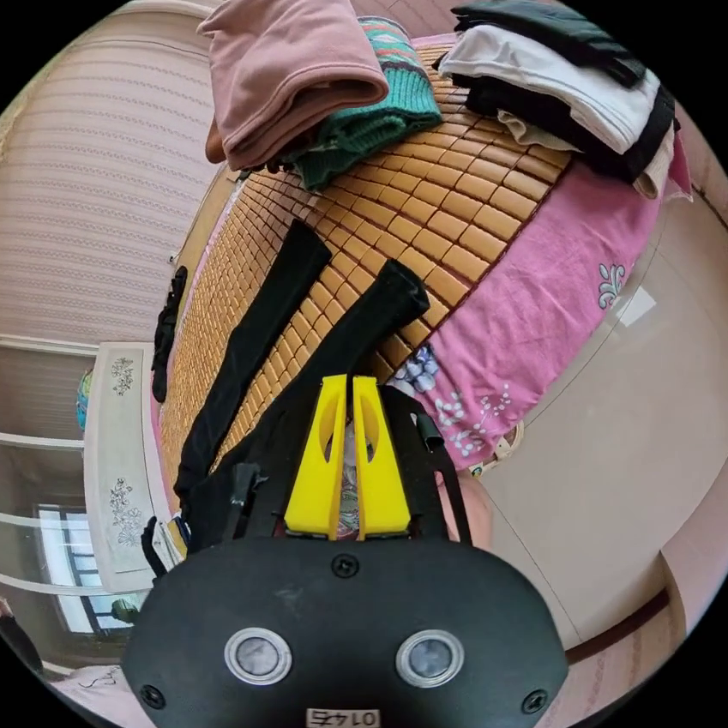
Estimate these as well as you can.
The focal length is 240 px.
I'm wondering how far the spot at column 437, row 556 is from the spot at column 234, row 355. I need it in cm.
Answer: 38.2 cm.
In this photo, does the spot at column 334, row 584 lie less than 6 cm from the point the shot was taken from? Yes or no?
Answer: Yes.
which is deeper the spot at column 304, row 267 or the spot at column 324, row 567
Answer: The spot at column 304, row 267.
